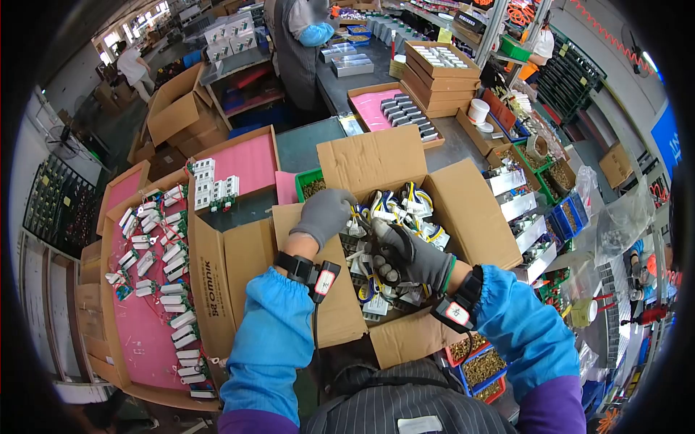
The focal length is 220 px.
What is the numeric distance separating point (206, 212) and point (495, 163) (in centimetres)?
119.4

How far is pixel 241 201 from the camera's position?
76.2 cm

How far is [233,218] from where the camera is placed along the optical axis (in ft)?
2.449

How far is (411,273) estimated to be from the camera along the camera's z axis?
336mm

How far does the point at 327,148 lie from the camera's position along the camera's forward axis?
1.422 feet

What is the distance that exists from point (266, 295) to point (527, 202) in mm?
821

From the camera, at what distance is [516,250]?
37.1cm

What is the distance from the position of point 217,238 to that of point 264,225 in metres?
0.121

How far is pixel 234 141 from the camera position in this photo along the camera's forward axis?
83.7cm

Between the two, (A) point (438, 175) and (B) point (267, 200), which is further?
(B) point (267, 200)

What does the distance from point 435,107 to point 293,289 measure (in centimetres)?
93.0

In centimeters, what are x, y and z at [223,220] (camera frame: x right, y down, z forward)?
(-46.6, 1.7, 73.9)

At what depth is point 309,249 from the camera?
1.033 ft

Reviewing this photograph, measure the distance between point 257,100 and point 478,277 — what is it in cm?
193.5

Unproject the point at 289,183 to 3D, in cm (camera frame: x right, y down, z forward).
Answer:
(-20.7, -11.6, 76.7)

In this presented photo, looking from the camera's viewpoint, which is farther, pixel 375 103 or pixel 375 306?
pixel 375 103

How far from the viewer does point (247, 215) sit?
2.464 feet

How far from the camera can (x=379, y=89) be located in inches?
37.65

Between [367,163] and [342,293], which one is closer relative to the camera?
[342,293]

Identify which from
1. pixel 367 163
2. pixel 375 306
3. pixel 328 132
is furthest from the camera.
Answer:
pixel 328 132

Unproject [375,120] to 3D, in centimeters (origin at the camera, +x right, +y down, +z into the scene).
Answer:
(11.9, -41.3, 89.6)

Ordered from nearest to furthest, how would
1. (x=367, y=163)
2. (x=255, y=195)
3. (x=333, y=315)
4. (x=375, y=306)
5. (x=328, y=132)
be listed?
(x=333, y=315) → (x=375, y=306) → (x=367, y=163) → (x=255, y=195) → (x=328, y=132)

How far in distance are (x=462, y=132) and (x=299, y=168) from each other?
0.768 m
